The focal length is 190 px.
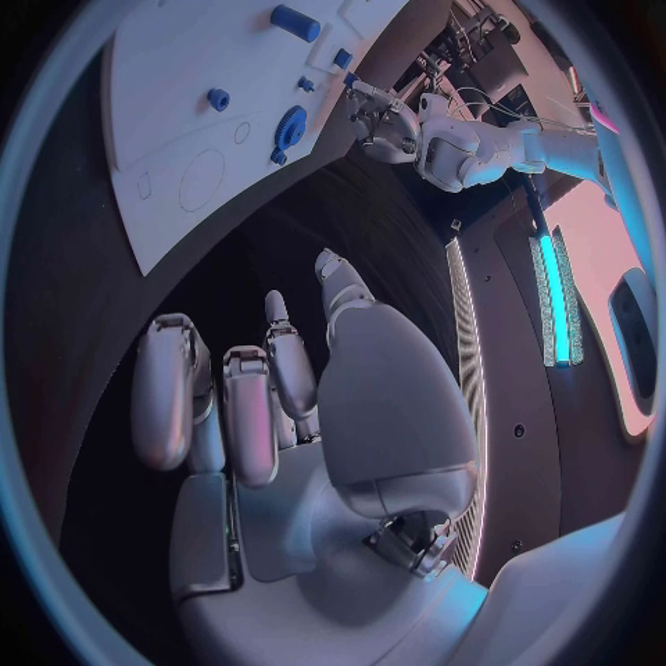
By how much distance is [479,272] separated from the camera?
200.5 cm

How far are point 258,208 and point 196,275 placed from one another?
0.201 meters

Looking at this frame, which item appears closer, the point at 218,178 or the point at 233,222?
the point at 218,178

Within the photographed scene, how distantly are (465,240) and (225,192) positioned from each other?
3.379 meters

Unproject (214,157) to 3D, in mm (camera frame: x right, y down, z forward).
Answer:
(-121, -148, 142)

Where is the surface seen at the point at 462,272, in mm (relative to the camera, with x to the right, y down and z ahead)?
(1978, -710, 2283)

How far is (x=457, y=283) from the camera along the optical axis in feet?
7.589

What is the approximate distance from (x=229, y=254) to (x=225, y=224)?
0.158 feet

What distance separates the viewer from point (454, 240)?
2.633 meters

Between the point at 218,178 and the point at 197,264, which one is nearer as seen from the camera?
the point at 218,178

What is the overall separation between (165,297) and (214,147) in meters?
0.191

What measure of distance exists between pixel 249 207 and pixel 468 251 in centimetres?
312.4

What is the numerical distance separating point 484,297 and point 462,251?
90.0cm

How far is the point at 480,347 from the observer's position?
1.691 metres

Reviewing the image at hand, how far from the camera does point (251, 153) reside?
0.634 ft

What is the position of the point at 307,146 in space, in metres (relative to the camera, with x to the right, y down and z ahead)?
(-0.045, -0.314, 0.318)

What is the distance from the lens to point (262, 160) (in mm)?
228

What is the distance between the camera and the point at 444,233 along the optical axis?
263.9cm

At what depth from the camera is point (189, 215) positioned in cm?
16.6

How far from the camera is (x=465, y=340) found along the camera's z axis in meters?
1.887
